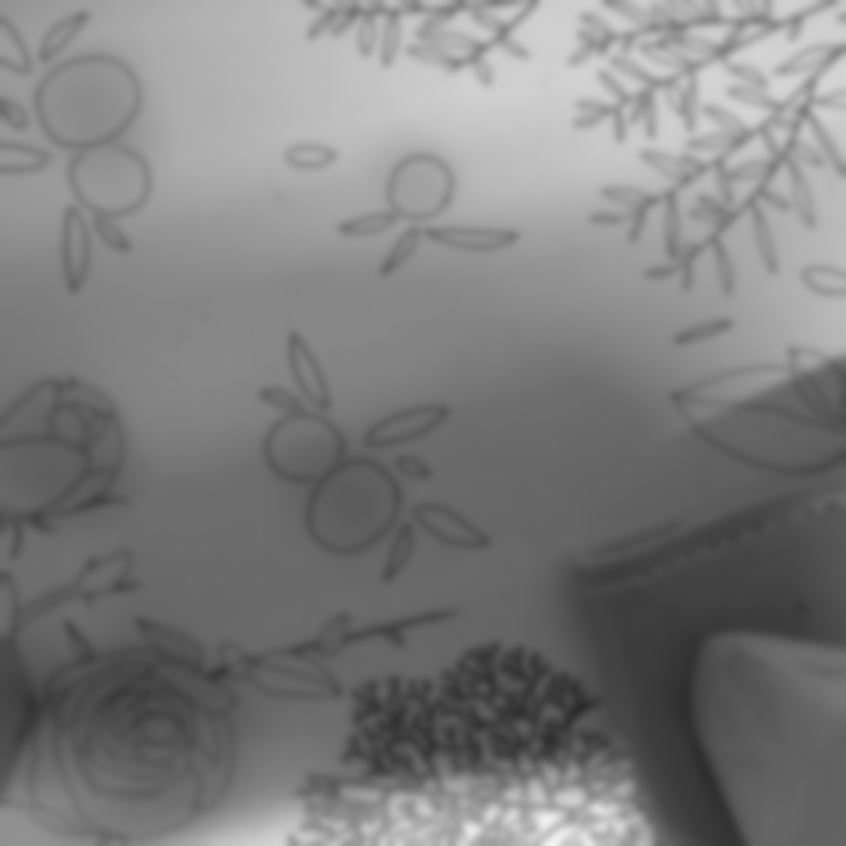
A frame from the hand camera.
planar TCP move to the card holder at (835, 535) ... Right: 5.5 centimeters; up: 1.7 centimeters
